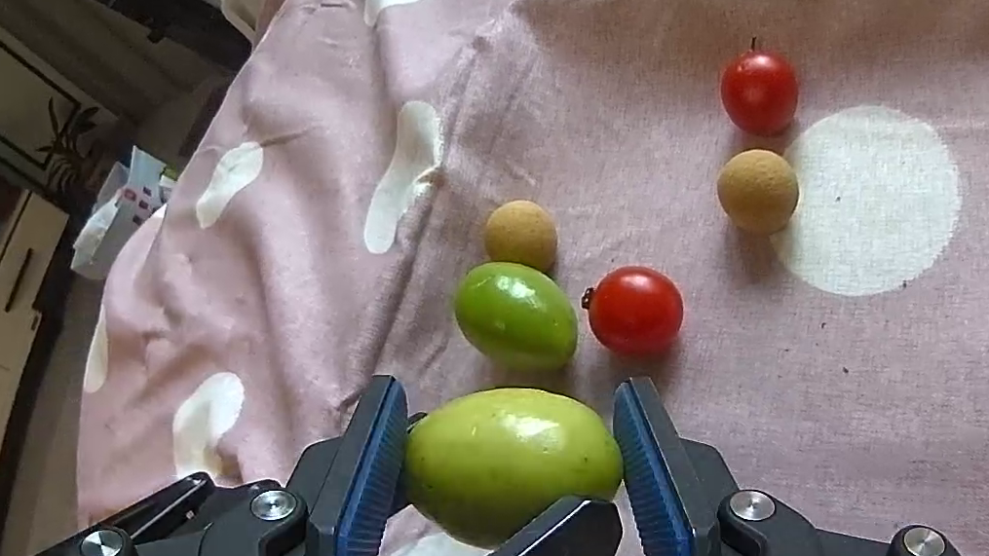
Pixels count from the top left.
> If this photo were converted to a disparity image with closer points shown lighter, which would be darker, the red tomato at (633, 308) or the green fruit at (492, 457)?
The red tomato.
> If you set aside whichever of the green fruit at (492, 457) and the red tomato at (633, 308) is farther from the camera, is the red tomato at (633, 308) what remains?
No.
> With y growing downward, would a filter keeping objects whose y is smaller than the y of the red tomato at (633, 308) keep the green fruit at (492, 457)?
No.
